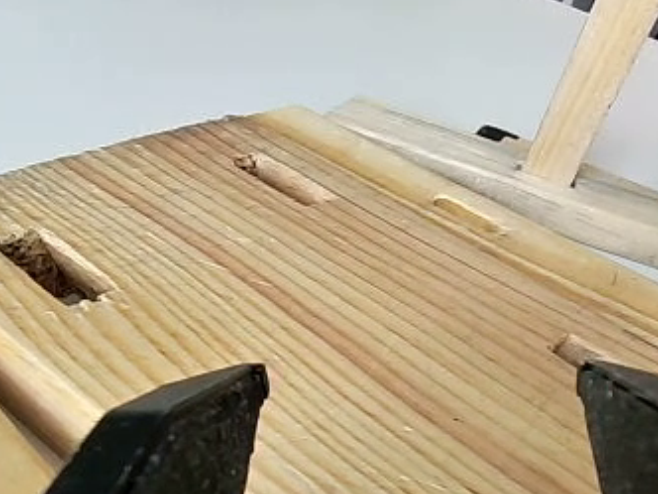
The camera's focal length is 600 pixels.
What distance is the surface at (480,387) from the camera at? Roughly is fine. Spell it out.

Fifteen centimetres

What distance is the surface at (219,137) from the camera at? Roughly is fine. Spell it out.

Twenty-five centimetres

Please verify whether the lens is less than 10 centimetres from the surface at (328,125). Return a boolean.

False

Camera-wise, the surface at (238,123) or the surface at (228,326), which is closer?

The surface at (228,326)

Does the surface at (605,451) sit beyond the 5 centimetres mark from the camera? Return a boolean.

True

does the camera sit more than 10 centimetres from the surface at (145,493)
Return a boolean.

False

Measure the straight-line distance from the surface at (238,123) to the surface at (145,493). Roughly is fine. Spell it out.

Twenty-one centimetres

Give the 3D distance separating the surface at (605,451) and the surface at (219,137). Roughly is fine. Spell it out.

Twenty centimetres

